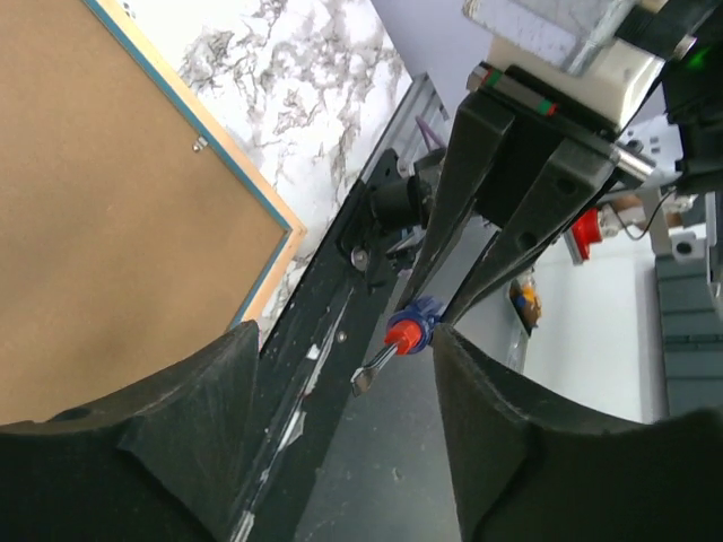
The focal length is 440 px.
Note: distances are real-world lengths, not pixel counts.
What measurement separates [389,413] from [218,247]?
302mm

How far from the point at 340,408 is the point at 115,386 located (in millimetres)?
242

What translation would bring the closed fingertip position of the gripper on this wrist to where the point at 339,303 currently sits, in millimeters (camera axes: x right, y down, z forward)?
(-22, 11, 348)

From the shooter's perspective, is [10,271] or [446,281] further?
[446,281]

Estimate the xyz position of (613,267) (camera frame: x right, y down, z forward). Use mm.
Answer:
(1568, -60, 2772)

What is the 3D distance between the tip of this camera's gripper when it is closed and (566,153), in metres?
0.108

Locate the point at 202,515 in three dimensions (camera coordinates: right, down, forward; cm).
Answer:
(-3.6, 5.3, 9.8)

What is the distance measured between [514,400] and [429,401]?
566 mm

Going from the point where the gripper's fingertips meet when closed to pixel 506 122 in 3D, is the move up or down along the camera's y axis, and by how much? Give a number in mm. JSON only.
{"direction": "up", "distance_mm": 79}

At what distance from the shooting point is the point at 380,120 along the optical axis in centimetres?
61.9

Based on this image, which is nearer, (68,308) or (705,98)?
(705,98)

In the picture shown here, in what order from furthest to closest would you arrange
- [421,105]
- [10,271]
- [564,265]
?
[564,265] > [421,105] > [10,271]

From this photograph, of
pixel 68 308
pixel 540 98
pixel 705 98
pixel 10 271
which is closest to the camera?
pixel 540 98

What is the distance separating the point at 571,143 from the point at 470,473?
0.131m

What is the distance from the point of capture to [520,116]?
175mm

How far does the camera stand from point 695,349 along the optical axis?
7.336 ft

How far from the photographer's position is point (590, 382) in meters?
2.381

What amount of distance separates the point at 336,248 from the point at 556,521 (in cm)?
45.2

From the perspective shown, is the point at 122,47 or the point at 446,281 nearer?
the point at 122,47

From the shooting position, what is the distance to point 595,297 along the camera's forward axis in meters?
2.687

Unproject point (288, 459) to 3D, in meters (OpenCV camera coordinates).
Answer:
(-0.071, 0.170, 0.411)

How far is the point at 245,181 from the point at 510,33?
1.018 ft

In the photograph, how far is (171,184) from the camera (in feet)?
1.123

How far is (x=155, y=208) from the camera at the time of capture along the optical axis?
329 millimetres

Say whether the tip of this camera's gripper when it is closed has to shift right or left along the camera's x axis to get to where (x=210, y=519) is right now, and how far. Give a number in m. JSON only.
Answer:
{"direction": "left", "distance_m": 0.030}

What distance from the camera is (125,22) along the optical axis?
320mm

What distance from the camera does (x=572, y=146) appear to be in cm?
16.9
